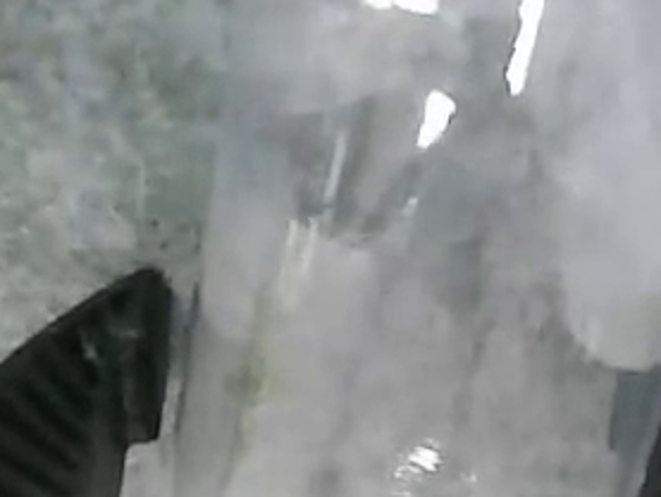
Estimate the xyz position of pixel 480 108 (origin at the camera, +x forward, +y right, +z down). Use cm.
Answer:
(10.6, 1.5, -1.4)

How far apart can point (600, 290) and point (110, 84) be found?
0.06 m

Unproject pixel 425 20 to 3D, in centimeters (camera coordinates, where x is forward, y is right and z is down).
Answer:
(10.3, 0.9, -2.2)

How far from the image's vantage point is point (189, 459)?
0.13 metres

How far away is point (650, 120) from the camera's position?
0.351ft

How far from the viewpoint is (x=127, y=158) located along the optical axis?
4.43 inches

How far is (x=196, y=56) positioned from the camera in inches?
4.25

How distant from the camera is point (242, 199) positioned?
0.374ft

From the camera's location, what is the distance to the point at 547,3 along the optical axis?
10.1 centimetres

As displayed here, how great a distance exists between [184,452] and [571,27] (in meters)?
0.07

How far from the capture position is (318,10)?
10.4 centimetres

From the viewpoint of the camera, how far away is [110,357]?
0.11 metres

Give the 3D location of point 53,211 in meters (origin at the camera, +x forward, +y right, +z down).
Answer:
(0.115, -0.030, -0.004)

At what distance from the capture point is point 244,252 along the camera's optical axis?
117 millimetres

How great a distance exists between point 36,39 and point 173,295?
0.03 m
